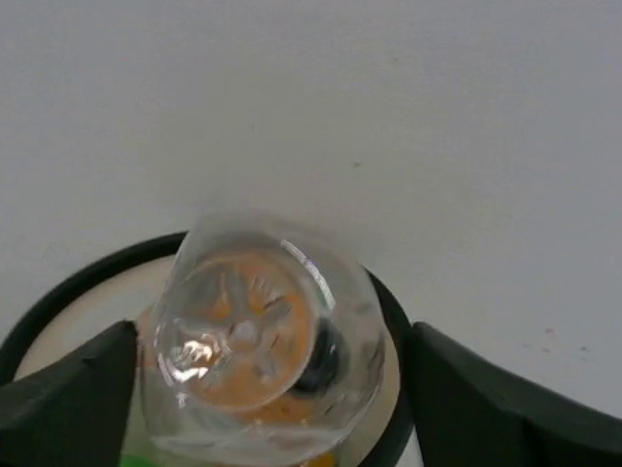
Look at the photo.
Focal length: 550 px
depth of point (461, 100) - 0.245 meters
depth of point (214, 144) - 0.301 meters
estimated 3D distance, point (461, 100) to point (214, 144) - 0.133 meters
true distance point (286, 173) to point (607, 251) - 0.160 meters
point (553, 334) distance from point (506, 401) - 0.220 meters
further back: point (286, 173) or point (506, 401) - point (286, 173)
